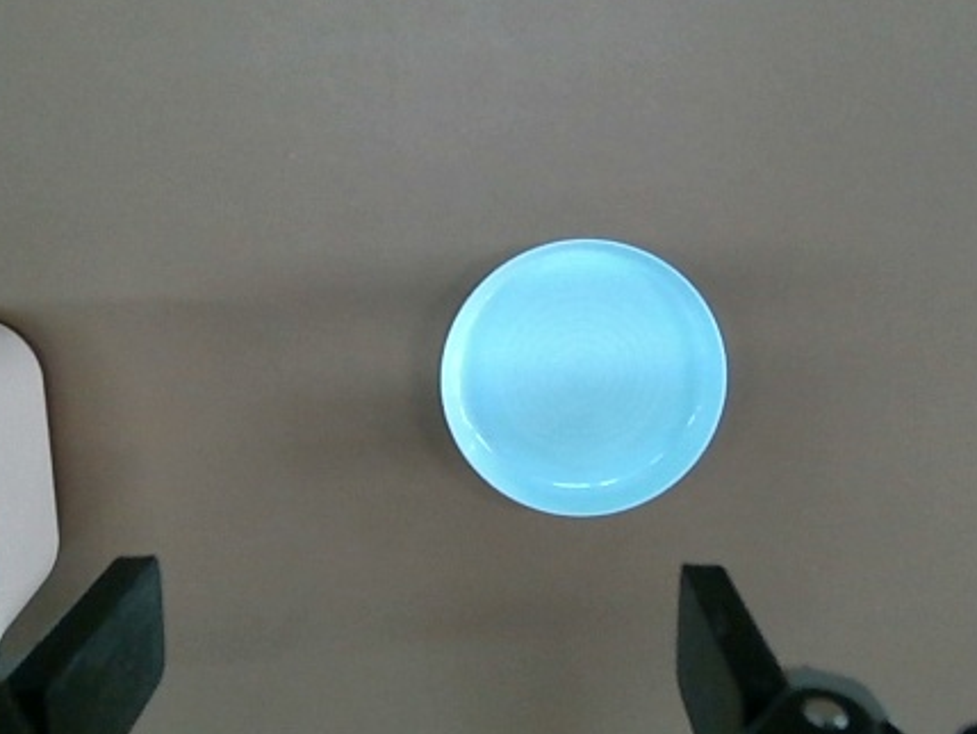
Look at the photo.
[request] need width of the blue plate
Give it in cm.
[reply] 18.4
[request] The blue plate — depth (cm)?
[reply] 58.9
